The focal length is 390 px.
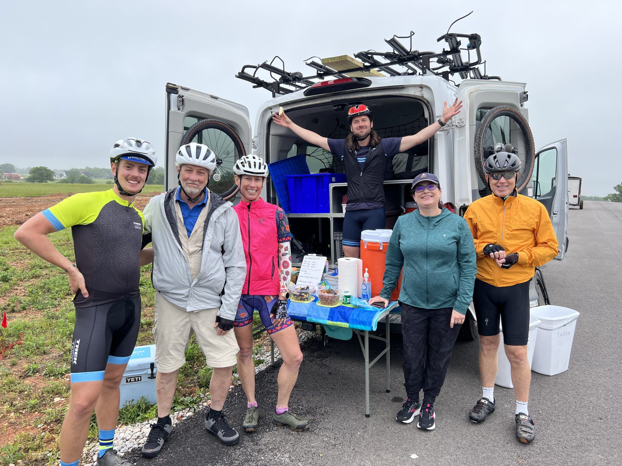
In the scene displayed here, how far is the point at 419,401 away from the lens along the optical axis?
325cm

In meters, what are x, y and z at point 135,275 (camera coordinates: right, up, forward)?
(-1.06, -0.26, 2.37)

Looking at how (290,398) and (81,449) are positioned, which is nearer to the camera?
(81,449)

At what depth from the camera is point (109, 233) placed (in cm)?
225

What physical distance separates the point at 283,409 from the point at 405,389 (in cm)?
99

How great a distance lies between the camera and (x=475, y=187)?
3.52 m

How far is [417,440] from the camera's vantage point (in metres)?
2.78

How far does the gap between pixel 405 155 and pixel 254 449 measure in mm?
4376

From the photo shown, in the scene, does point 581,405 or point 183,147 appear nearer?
point 183,147

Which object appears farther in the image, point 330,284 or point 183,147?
point 330,284

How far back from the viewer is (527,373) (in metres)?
2.86

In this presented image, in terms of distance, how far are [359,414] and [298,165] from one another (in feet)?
10.3

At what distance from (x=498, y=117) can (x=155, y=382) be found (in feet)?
12.8

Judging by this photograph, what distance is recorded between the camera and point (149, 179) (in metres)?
2.74

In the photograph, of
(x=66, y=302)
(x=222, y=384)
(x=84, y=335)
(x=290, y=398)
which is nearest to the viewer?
(x=84, y=335)

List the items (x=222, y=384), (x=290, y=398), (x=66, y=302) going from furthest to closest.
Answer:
(x=66, y=302) → (x=290, y=398) → (x=222, y=384)

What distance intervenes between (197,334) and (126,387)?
107 centimetres

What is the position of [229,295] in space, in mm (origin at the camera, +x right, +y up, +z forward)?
(-542, -411, 2607)

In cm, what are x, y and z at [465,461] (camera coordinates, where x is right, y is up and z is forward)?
(100, -148, 255)

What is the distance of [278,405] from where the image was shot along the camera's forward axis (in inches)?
117

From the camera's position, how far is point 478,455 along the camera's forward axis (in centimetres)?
260

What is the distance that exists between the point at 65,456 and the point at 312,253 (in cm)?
337

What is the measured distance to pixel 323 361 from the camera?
419 cm
